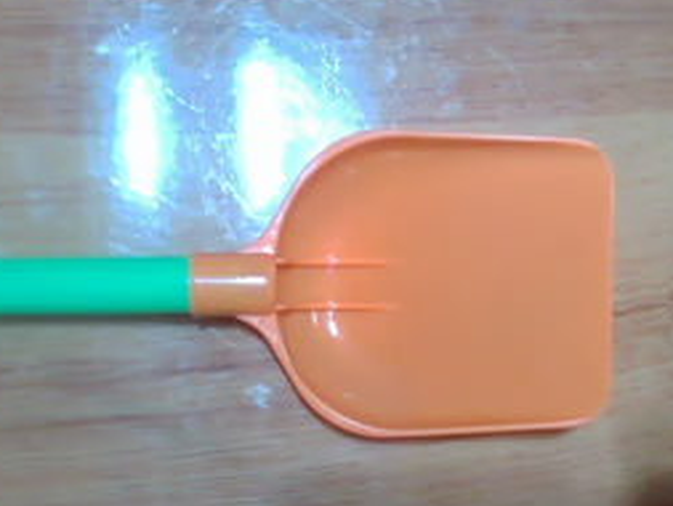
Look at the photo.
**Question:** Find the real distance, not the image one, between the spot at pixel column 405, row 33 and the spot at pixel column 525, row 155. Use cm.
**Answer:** ~6.6 centimeters

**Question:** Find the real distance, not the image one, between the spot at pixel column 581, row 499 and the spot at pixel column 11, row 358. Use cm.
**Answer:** ~20.8 centimeters

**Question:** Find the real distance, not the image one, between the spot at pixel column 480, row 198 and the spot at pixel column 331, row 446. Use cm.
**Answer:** ~10.1 centimeters

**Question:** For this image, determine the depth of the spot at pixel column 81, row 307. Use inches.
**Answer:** ~15.6 inches

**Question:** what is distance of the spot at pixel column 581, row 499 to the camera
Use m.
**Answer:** ~0.428 meters

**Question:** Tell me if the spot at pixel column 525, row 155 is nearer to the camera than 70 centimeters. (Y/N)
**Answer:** Y

